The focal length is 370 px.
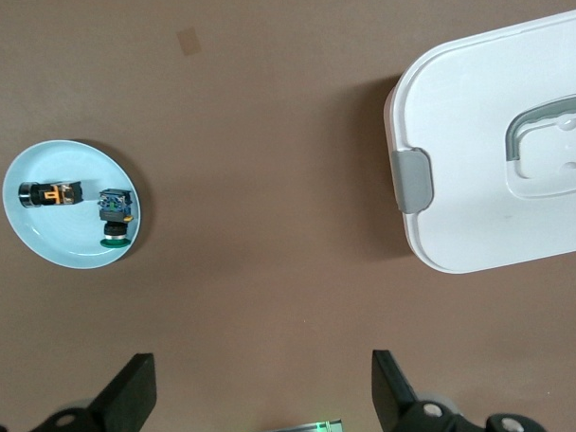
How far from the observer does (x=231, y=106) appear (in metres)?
0.486

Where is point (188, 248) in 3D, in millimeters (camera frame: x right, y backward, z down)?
(-148, -544, 48)

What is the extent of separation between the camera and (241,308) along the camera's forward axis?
57.5 centimetres

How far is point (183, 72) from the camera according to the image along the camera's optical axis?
0.473m

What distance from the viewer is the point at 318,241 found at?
545mm

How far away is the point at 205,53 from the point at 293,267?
319mm

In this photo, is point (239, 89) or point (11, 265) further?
point (11, 265)

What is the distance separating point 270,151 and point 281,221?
10.2 centimetres

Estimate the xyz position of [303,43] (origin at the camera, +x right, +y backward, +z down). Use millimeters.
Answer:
(20, -465, -219)

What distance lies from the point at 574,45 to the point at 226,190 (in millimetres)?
412

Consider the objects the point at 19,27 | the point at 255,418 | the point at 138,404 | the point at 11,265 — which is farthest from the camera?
the point at 255,418

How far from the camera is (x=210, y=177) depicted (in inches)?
20.22

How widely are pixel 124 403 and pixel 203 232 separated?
42.3cm

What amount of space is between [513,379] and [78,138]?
2.593 feet

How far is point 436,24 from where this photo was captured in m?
0.462

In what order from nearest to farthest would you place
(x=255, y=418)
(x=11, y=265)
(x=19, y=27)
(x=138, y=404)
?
(x=138, y=404)
(x=19, y=27)
(x=11, y=265)
(x=255, y=418)

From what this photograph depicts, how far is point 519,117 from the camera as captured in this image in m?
0.349

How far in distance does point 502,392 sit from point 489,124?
0.523 meters

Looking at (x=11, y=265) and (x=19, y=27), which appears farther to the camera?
(x=11, y=265)

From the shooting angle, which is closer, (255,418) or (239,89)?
(239,89)

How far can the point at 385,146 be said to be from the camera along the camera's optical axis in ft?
1.658

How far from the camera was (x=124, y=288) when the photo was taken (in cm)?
56.1

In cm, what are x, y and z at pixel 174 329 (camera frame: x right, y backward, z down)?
(-18.1, -58.4, 18.1)
